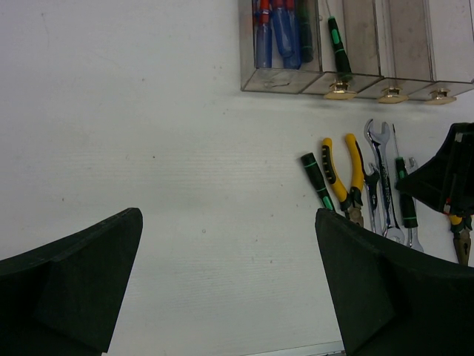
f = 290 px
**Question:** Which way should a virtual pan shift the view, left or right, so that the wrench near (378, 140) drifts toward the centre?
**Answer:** Right.

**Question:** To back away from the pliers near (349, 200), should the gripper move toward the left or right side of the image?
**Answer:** Left.

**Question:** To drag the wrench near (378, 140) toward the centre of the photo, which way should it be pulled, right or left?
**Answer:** Left.

